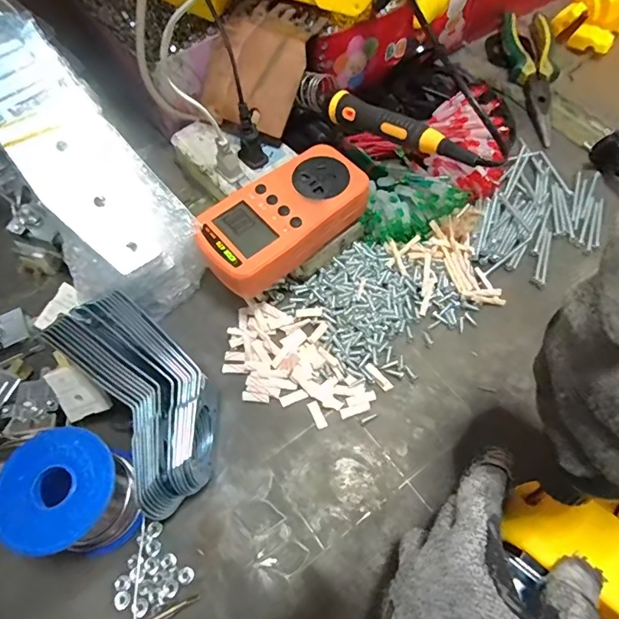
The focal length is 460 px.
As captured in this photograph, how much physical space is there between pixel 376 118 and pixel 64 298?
0.266 m

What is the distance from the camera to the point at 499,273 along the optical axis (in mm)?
372

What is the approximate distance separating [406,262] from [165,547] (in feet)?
0.860

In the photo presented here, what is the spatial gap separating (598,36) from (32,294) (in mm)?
608

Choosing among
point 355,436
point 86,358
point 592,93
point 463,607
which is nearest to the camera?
point 463,607

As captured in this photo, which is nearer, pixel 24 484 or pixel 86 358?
pixel 24 484

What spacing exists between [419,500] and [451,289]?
6.22 inches

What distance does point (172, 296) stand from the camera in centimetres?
35.8

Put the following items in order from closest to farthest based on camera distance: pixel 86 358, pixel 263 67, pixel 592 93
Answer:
pixel 86 358 → pixel 263 67 → pixel 592 93

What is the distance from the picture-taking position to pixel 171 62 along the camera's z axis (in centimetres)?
38.7

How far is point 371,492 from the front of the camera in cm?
29.4

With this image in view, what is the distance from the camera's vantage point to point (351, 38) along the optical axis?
1.331 feet

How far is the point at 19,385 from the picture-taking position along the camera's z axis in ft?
1.021

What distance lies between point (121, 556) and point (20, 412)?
4.44 inches

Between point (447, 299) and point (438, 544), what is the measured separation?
19.0cm

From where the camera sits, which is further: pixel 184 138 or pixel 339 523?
pixel 184 138

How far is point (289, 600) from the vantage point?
0.266 meters

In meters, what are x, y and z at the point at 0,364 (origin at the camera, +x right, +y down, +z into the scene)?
(-0.221, 0.039, 0.326)

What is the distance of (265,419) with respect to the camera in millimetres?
319

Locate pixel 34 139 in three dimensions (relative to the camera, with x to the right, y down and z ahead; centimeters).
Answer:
(-17.3, -10.7, 28.7)

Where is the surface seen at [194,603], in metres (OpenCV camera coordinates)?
(-0.067, 0.171, 0.266)

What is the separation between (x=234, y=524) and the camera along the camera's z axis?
0.285 metres

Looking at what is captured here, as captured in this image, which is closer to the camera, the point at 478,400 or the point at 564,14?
the point at 478,400
